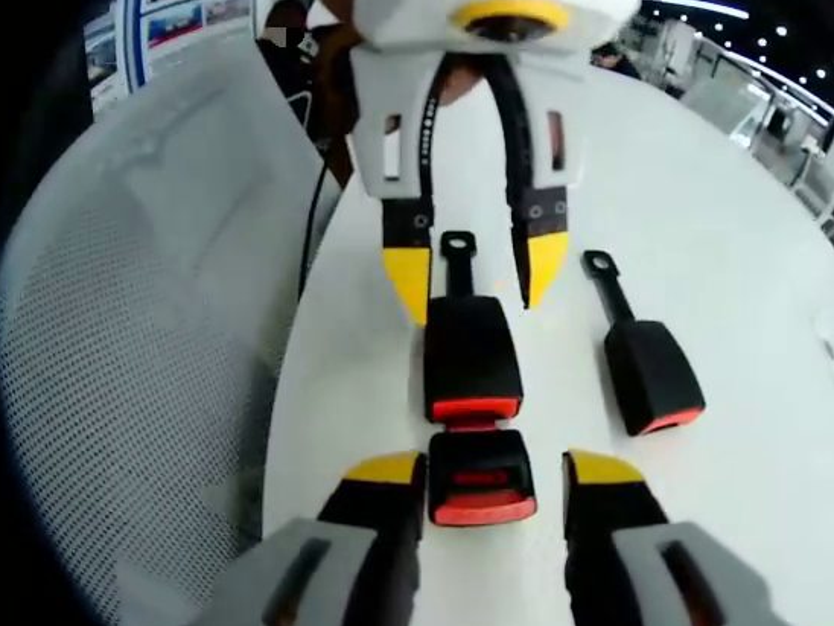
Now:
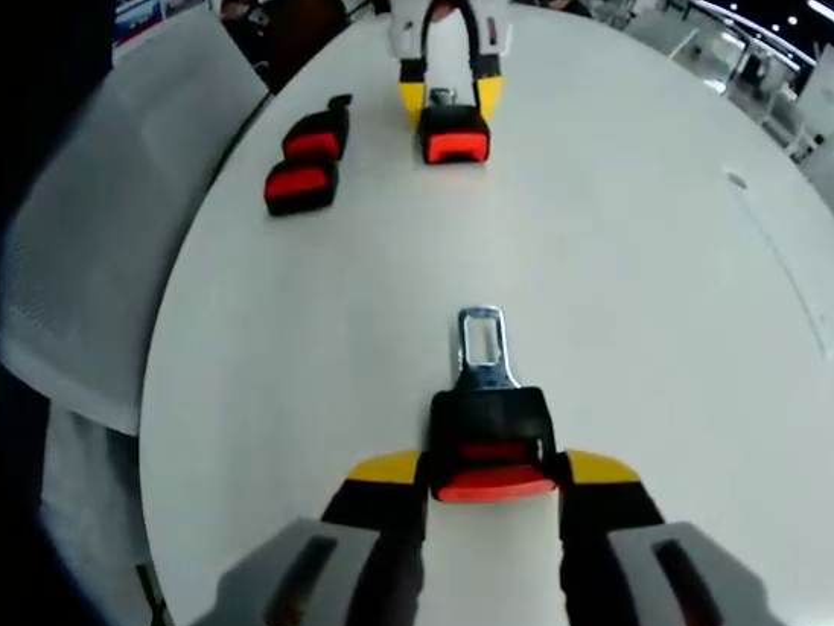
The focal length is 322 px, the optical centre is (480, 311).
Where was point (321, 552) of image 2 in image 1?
on the gripper
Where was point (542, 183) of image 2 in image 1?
[722, 444]
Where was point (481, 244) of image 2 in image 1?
hidden
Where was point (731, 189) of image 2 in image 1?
[825, 367]
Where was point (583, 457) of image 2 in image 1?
on the gripper
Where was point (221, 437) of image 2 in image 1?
out of view
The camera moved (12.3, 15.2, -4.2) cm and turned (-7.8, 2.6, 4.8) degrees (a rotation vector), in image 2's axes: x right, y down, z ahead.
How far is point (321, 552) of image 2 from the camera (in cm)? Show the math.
In image 1: it moves with the camera, so can't triangulate
Depth by eye ≈ 5.0 cm
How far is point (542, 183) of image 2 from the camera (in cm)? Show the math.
In image 1: (722, 444)
Lens distortion: too large to triangulate
Depth by eye ≈ 22.5 cm
